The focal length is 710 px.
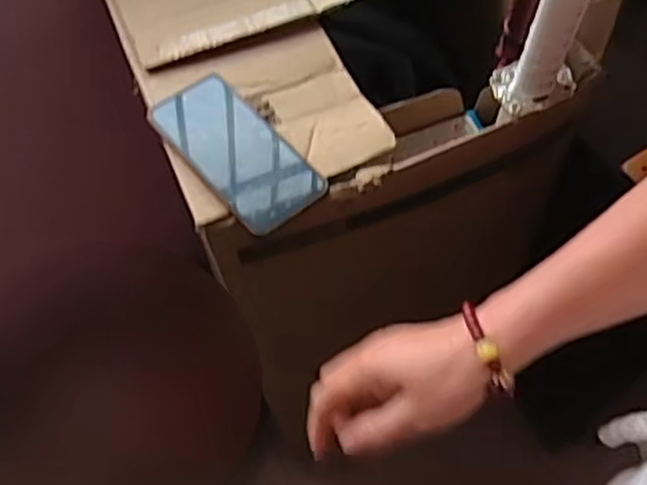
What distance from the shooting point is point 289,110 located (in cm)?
63.4

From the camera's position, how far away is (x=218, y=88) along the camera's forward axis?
24.48 inches

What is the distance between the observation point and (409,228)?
2.341 ft

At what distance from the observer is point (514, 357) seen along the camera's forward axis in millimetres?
422

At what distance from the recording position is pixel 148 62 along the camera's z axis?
645 mm

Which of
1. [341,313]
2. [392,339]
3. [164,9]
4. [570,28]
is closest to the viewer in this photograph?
[392,339]

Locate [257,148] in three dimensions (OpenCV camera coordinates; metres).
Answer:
(-0.055, -0.078, 0.588)

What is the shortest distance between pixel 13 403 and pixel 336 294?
0.87 metres

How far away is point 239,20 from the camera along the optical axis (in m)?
0.67

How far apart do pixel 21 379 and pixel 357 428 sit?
104.0cm

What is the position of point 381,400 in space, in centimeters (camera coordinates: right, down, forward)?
(3.7, 10.0, 44.6)

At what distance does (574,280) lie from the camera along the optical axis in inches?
16.28

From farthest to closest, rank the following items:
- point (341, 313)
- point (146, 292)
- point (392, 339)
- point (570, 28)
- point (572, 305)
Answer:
point (146, 292) → point (341, 313) → point (570, 28) → point (392, 339) → point (572, 305)

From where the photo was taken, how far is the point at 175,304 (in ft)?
4.32

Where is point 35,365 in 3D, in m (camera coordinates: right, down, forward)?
(-0.536, 0.229, 1.295)

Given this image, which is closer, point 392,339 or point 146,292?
point 392,339

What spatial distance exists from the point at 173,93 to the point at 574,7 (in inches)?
13.15

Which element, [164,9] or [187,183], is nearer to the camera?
[187,183]

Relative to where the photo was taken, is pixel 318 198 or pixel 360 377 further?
pixel 318 198

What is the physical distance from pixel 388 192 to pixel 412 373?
0.655 feet

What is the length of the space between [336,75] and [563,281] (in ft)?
1.07

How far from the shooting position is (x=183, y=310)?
4.382 ft

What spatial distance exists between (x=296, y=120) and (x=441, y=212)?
0.576ft
